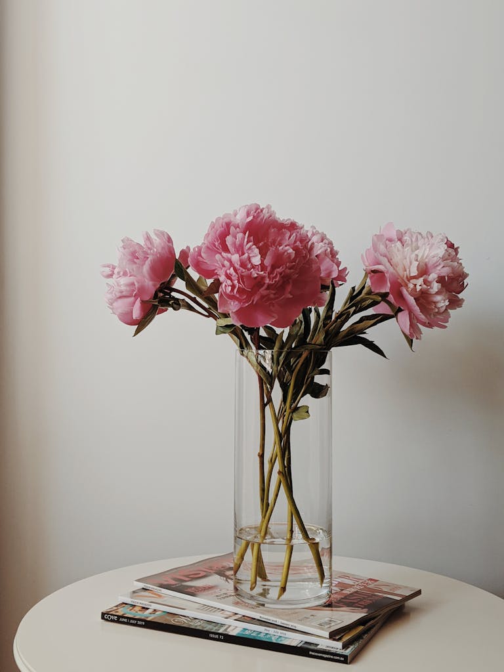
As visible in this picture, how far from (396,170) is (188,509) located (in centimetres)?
67

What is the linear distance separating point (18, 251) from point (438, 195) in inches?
30.3

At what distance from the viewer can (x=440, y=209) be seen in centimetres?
115

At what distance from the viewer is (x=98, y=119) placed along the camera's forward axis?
1.33 m

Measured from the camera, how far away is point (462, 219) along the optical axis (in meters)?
1.14

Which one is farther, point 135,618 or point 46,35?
point 46,35

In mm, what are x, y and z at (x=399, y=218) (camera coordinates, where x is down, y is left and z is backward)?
(-188, -236, -1166)

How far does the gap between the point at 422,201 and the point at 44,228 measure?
0.69 metres

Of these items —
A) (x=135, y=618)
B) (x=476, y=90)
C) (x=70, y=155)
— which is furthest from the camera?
(x=70, y=155)

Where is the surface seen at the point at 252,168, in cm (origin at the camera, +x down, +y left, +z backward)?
(-28, 0, -124)

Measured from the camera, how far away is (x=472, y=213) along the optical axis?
3.71ft

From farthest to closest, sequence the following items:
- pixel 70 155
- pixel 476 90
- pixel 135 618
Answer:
pixel 70 155, pixel 476 90, pixel 135 618

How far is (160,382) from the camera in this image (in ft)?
4.22

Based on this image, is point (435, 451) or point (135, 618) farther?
point (435, 451)

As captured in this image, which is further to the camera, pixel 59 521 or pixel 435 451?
pixel 59 521

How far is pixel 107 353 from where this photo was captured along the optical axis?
1320 millimetres

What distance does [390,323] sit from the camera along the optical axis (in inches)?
46.1

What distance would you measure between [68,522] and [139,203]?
60cm

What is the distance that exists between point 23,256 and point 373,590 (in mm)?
873

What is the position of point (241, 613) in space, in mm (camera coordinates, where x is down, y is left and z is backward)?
(314, 11, -824)

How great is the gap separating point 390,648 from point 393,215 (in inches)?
26.0

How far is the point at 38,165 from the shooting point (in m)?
1.36

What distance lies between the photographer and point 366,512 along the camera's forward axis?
3.87 feet
